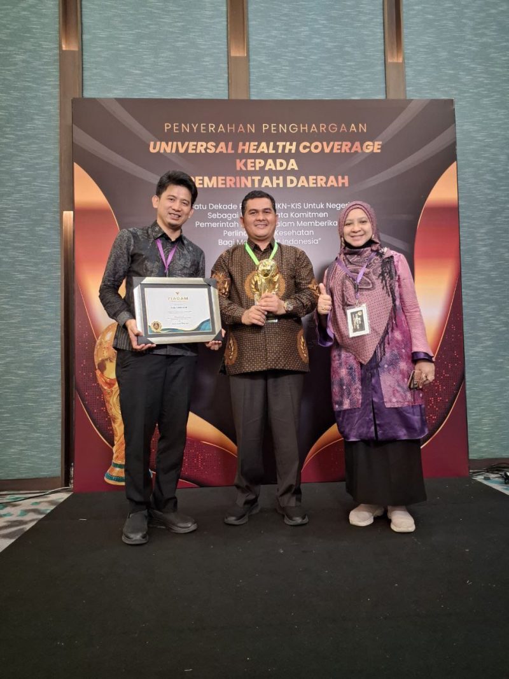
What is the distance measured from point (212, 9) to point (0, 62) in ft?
4.90

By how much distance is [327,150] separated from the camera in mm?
2855

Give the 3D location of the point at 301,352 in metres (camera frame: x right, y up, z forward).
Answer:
(0.24, -0.07, 2.26)

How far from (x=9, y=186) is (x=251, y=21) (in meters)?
2.03

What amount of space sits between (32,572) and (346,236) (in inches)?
78.4

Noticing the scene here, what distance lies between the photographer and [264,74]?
10.1ft

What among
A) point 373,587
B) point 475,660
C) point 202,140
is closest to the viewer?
point 475,660

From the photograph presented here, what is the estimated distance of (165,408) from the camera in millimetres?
2107

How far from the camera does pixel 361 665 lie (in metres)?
1.13

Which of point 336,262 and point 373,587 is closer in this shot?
point 373,587

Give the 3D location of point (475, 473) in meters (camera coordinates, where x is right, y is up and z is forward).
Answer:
(1.52, -0.92, 3.01)

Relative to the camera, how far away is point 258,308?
2125mm

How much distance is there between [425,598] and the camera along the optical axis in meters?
1.44

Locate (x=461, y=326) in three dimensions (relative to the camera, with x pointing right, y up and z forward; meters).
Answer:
(1.37, 0.08, 2.90)

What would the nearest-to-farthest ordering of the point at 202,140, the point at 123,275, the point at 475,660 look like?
1. the point at 475,660
2. the point at 123,275
3. the point at 202,140

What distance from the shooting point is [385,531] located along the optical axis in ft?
6.68

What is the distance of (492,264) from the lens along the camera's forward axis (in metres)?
3.16

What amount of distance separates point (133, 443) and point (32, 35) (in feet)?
9.43

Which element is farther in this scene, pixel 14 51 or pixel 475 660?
pixel 14 51

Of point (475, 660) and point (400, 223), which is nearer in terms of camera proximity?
point (475, 660)

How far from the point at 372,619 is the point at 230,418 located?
1.58 m

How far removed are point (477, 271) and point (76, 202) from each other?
2.78m

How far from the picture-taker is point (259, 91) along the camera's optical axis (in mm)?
3076
